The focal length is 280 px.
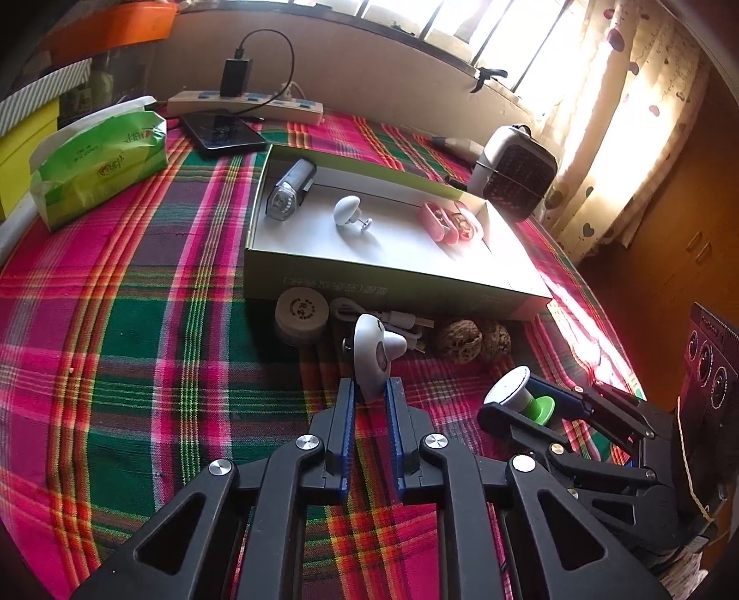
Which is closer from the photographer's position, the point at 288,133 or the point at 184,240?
the point at 184,240

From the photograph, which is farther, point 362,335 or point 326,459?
point 362,335

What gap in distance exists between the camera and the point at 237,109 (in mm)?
307

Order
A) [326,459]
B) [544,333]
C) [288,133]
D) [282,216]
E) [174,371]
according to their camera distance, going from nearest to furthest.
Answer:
1. [326,459]
2. [174,371]
3. [282,216]
4. [544,333]
5. [288,133]

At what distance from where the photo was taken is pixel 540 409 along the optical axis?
0.448ft

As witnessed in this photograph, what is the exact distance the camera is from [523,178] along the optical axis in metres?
0.324

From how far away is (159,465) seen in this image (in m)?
0.085

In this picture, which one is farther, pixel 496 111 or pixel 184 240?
pixel 496 111

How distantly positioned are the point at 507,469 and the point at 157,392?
0.144 m

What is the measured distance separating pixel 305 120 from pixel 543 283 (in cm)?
39.0

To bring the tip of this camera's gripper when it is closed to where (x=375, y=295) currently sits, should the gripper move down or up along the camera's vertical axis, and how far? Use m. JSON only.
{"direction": "up", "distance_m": 0.045}

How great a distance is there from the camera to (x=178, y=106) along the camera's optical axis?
0.267m

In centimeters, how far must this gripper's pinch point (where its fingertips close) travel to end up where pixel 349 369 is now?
2.2

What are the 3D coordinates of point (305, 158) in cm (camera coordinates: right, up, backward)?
(-5.6, 13.7, -21.8)

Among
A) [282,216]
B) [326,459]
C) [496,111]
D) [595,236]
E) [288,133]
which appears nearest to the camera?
[326,459]

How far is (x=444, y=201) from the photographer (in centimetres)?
28.5

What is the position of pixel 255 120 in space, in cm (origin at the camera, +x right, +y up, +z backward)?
(-16.4, 28.0, -31.7)

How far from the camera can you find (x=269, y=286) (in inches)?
5.65

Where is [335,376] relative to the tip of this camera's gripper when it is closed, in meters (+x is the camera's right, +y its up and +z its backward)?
(-0.017, 0.002, -0.013)

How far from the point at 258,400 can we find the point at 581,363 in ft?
0.999

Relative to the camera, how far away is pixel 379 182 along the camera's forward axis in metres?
0.255

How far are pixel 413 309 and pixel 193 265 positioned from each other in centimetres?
14.2

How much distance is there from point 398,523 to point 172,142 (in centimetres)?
39.6

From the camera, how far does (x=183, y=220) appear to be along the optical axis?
0.167 metres

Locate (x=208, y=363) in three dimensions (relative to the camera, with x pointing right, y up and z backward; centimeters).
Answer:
(-7.8, -2.4, -12.2)

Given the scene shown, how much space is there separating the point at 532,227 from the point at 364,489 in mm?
508

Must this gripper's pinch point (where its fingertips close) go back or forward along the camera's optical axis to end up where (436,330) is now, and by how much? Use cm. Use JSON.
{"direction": "forward", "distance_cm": 3.7}
